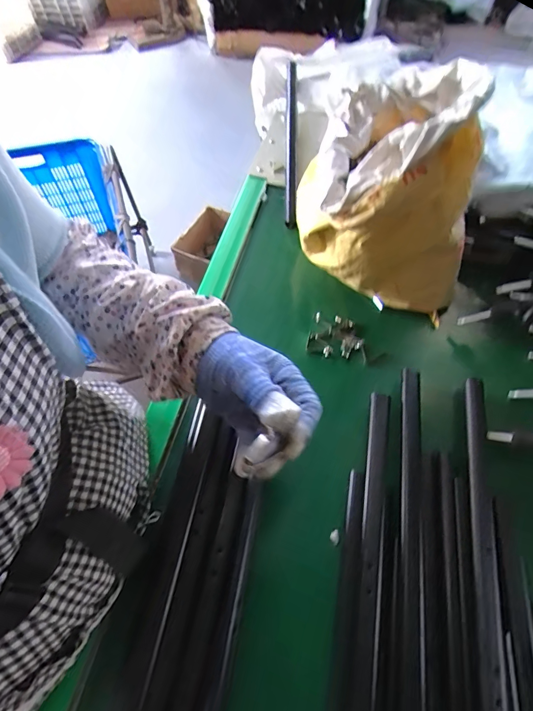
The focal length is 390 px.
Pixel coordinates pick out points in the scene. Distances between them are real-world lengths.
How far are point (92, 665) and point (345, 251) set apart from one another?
21.26 inches

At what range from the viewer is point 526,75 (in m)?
0.648

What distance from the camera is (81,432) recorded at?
351 mm

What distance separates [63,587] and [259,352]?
9.32 inches

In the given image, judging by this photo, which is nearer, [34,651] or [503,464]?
[34,651]

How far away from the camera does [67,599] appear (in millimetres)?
301

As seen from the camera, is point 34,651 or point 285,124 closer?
point 34,651

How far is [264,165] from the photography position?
79.1 cm

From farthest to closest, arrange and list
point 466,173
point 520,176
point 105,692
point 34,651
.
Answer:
point 520,176 → point 466,173 → point 105,692 → point 34,651

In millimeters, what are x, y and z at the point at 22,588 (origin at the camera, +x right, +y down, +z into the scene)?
(-164, 157, 259)

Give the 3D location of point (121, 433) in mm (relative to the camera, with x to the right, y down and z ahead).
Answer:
(-147, 79, 389)

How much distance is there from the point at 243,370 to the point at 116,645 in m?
0.326

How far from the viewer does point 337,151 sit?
18.06 inches

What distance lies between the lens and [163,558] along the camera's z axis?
42.2 cm

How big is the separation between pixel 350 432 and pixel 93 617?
1.048ft

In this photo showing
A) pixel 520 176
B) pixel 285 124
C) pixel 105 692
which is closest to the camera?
pixel 105 692

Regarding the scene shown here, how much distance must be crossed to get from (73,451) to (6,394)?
5.30 inches

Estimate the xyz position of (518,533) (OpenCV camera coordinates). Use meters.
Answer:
(0.285, 0.201, 0.436)

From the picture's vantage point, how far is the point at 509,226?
0.583 m

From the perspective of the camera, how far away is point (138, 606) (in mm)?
403

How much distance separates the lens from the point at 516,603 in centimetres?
43.1

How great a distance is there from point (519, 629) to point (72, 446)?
50.5 centimetres
